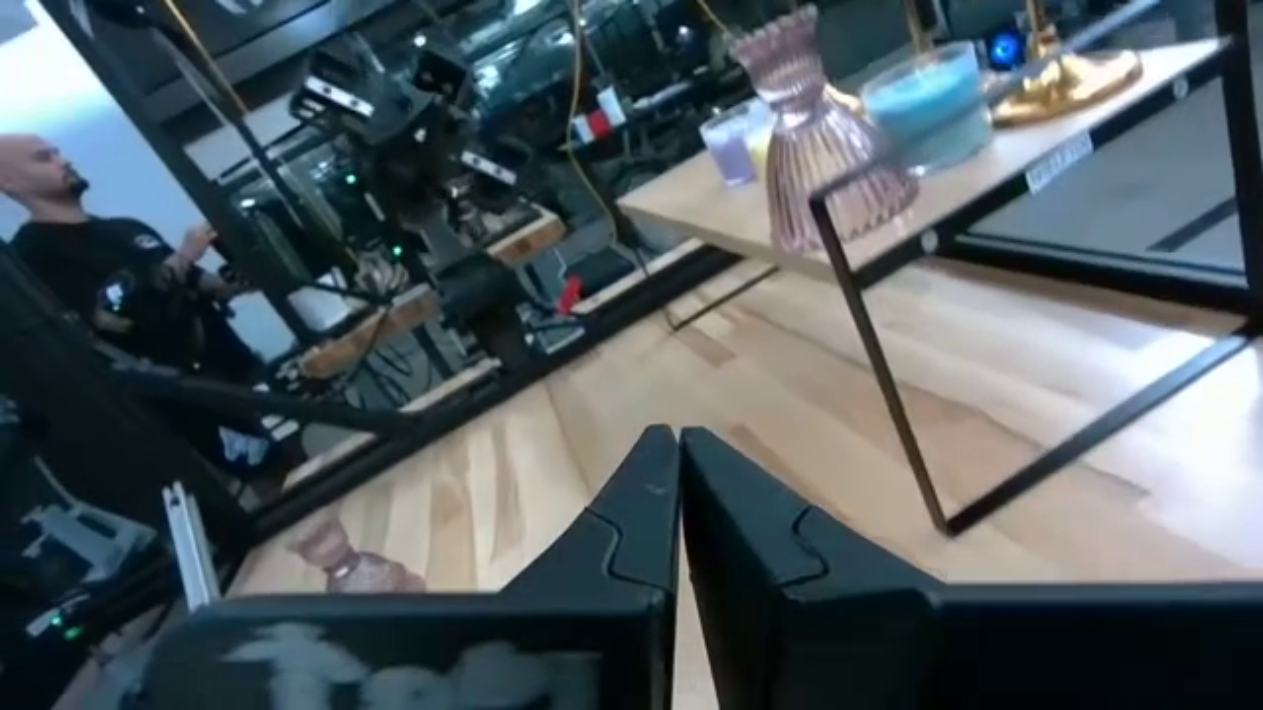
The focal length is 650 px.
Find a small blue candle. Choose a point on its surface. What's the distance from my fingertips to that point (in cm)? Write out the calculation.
Where the fingertips would meet: pixel (690, 461), depth ≈ 10.9 cm
Small blue candle: pixel (918, 91), depth ≈ 28.3 cm
Forward = object depth − fingertip depth = 28.3 − 10.9 = 17.4 cm
Right of the fingertips ≈ 11.8 cm
Down from the fingertips ≈ -13.4 cm
Straight-line distance = √(forward² + right² + down²) = √(17.4² + 11.8² + (-13.4)²) = 24.9 cm
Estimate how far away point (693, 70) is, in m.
3.201
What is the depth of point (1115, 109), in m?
0.265
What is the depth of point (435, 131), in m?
0.503
